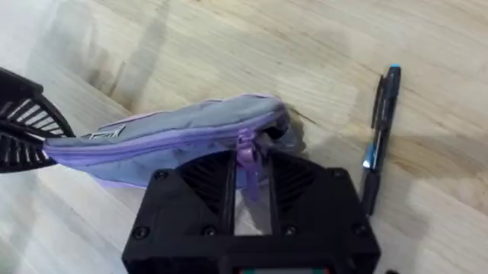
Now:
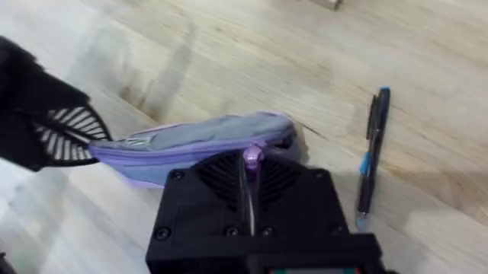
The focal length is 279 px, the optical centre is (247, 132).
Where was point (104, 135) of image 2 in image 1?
[61, 131]
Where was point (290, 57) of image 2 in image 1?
[280, 31]
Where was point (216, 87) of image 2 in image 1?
[196, 69]
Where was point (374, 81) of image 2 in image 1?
[382, 59]
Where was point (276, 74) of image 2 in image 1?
[264, 52]
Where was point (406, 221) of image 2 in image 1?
[416, 223]
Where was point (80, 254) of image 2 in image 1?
[55, 258]
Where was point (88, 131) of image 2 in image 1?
[42, 127]
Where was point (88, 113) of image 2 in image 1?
[39, 107]
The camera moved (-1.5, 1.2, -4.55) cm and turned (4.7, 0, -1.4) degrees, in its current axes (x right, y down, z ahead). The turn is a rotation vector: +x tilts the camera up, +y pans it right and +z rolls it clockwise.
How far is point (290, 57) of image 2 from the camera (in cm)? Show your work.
In image 1: (280, 31)
Lens distortion: small
Without the rotation = (280, 31) rotated by (-4.7, 0, 1.4) degrees = (281, 57)
Disparity in x = 281 - 290 = -9 px, too small to triangulate
Depth: about 33.0 cm
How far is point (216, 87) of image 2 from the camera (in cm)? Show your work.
In image 1: (196, 69)
Lens distortion: small
Without the rotation = (196, 69) rotated by (-4.7, 0, 1.4) degrees = (198, 91)
Disparity in x = 198 - 216 = -18 px
Pixels from centre = 198 - 247 = -49 px
Depth = (focal length * move right - pixels from centre * move ahead) / disparity = (279 * (-1.5) - (-49) * (-4.55)) / (-18) = (-418.5 - 222.95) / (-18) = -641.45 / (-18) = 35.6 cm
